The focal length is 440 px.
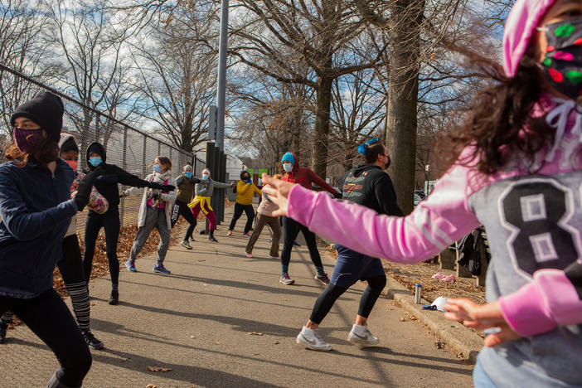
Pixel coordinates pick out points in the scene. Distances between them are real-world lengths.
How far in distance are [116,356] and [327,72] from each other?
1421 cm

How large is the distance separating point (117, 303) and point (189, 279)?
1.80 metres

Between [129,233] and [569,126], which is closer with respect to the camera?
[569,126]

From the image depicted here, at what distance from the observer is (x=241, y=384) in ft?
11.7

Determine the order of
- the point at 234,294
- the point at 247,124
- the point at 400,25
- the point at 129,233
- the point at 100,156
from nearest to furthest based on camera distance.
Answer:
the point at 100,156
the point at 234,294
the point at 400,25
the point at 129,233
the point at 247,124

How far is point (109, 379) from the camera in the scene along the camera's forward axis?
11.5ft

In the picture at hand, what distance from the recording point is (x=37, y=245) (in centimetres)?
251

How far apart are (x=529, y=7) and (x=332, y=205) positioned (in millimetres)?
808

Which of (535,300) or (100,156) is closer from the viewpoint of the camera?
(535,300)

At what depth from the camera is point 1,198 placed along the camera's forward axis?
2.42 metres

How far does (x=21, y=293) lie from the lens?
7.72ft

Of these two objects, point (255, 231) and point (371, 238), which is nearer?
point (371, 238)

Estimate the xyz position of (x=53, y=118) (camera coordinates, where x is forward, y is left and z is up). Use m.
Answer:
(2.76, 1.49, 0.47)

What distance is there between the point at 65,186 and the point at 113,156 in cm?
955

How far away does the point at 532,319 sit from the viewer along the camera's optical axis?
42.4 inches

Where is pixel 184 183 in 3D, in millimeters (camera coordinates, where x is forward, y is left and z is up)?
(10078, 2435, 237)

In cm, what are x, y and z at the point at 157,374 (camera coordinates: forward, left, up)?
(368, 112, -150)

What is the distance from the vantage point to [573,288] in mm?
1032

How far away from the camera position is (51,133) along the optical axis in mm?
2748

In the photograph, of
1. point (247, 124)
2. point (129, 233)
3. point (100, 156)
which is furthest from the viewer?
point (247, 124)

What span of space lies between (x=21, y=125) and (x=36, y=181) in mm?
355

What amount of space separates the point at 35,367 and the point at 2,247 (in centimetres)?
170

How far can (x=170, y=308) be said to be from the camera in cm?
565
